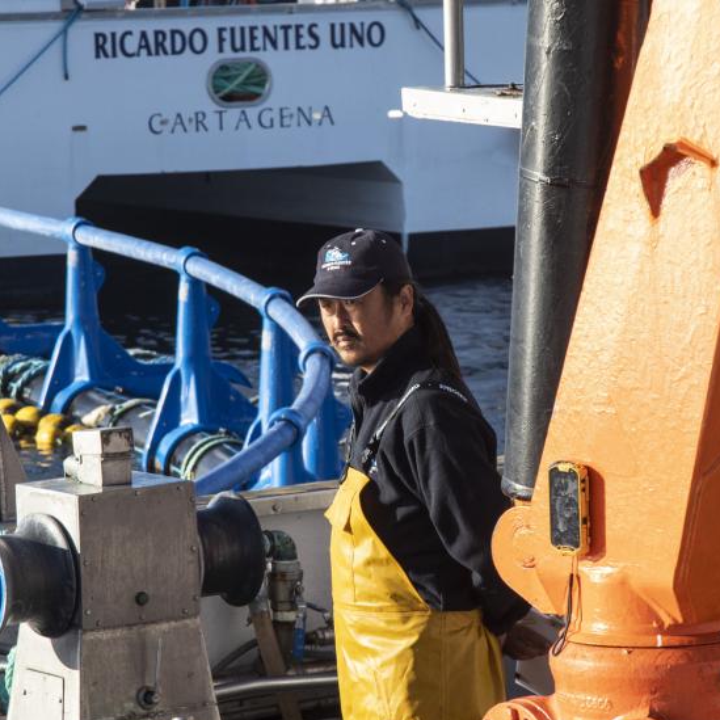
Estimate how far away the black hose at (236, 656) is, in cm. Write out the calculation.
Edge pixels: (213, 673), (255, 643)
Real size ≈ 14.3 cm
Apparent size = √((255 − 213)² + (673 − 643)²) = 52 px
Focal length ≈ 3980 px
Depth = focal length × real size / apparent size = 3980 × 14.3 / 52 = 1094.5 cm
